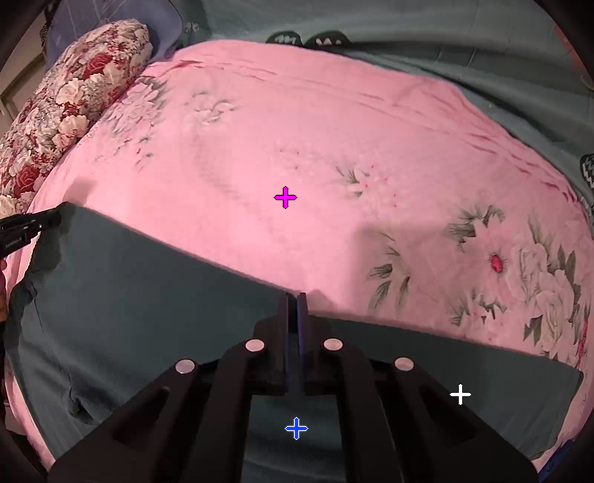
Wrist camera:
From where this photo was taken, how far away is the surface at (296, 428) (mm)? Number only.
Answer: 97
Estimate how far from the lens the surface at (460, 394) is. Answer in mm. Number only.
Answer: 93
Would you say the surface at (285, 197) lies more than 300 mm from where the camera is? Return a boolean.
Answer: false
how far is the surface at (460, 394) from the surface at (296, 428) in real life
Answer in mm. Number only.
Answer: 108
